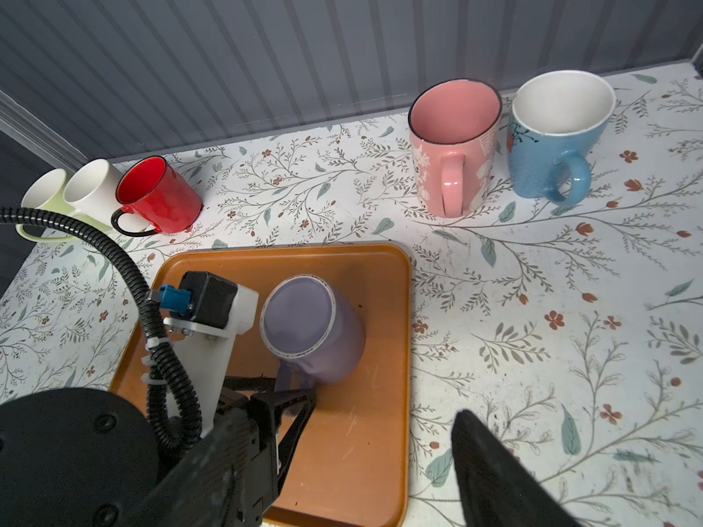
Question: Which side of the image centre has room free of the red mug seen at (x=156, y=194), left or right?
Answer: Right

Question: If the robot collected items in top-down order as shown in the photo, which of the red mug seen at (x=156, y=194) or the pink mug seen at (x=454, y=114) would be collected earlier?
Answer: The pink mug

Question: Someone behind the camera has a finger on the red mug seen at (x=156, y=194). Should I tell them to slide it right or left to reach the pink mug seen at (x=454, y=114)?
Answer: Right

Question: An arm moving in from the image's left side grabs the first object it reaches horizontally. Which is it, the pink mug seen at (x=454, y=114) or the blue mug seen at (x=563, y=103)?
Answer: The pink mug

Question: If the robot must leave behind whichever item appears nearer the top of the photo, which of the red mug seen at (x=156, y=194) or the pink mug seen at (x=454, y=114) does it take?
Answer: The red mug

